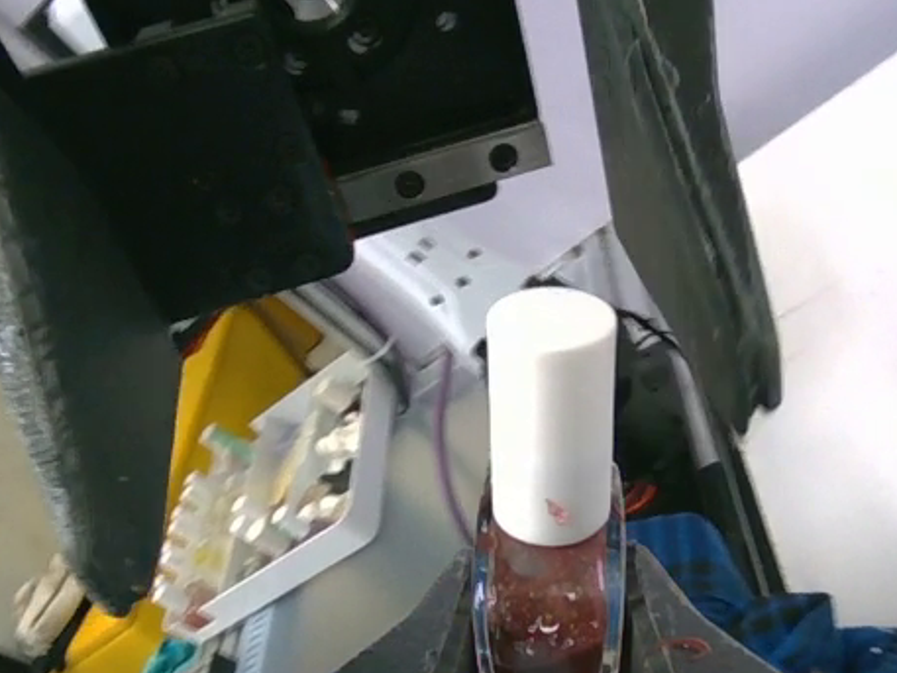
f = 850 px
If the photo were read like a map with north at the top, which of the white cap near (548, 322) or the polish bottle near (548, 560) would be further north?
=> the white cap
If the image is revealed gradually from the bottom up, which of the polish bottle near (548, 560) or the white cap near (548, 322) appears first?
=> the polish bottle
